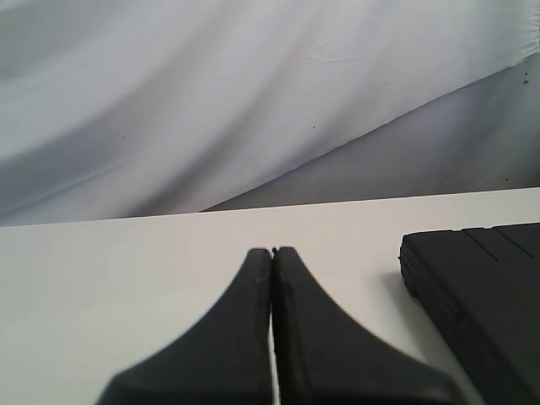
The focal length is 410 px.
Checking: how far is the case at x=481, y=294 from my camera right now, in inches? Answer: Approximately 14.8in.
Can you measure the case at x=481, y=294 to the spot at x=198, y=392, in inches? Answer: Around 15.3in, point to point.
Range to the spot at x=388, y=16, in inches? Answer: The depth is 35.0in.
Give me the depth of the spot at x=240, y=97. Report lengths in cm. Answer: The spot at x=240, y=97 sits about 89.7cm away.
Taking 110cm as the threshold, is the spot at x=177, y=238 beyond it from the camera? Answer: No
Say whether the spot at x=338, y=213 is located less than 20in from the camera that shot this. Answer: No
